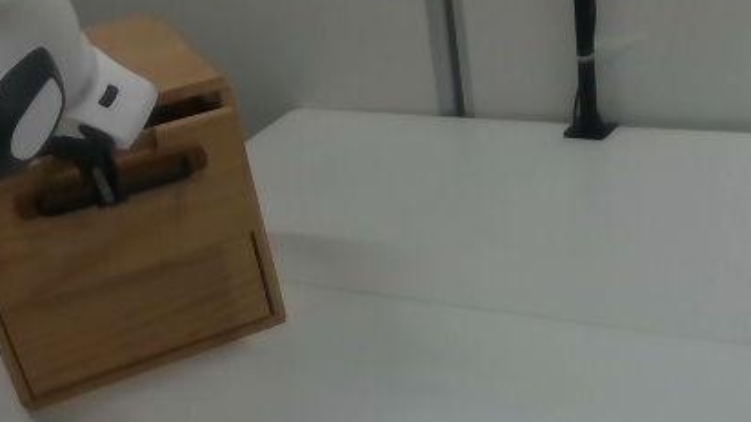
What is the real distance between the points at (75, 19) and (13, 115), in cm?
11.3
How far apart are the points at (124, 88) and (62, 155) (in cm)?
10.6
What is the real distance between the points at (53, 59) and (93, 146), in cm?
14.4
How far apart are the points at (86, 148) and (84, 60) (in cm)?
10.4
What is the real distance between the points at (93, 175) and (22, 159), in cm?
18.7
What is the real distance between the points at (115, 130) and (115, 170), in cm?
14.7
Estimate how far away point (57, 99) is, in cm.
89.6
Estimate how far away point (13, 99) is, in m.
0.85
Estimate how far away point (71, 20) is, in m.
0.90
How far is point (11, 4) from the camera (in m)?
0.83
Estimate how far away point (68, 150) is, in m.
1.02
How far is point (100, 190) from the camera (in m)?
1.07
